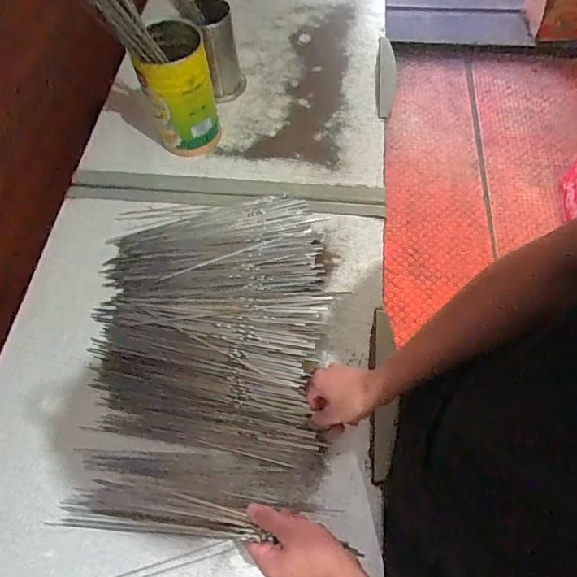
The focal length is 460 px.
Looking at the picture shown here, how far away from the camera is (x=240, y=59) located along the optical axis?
3.446 feet

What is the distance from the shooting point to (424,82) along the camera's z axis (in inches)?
83.66

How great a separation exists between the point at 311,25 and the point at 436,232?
3.129 ft

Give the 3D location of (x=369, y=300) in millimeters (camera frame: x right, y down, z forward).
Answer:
(139, 20, 780)

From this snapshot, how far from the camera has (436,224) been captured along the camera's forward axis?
1817 millimetres

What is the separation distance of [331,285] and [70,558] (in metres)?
0.55

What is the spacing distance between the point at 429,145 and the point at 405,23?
71.7 cm

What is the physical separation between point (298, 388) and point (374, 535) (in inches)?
8.74

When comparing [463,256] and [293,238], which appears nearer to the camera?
[293,238]

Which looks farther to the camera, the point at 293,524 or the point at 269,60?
the point at 269,60

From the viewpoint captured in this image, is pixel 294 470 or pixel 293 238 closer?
pixel 294 470

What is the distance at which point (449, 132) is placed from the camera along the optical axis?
201.8 centimetres

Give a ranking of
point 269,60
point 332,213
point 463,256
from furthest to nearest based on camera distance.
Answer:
1. point 463,256
2. point 269,60
3. point 332,213

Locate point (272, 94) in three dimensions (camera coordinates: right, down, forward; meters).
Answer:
(-0.036, -0.436, 1.024)

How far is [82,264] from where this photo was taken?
2.710 feet

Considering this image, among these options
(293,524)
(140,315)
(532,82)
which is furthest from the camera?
(532,82)

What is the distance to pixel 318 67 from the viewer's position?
1.06m

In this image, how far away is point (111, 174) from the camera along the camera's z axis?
36.72 inches

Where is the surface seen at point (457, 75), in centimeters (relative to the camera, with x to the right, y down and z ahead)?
(79.1, -99.6, 212.5)

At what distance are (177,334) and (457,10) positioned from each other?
2.36 metres

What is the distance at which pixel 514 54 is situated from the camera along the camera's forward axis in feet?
6.99

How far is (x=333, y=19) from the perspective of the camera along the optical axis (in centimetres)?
114.6

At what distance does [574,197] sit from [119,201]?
5.330 ft
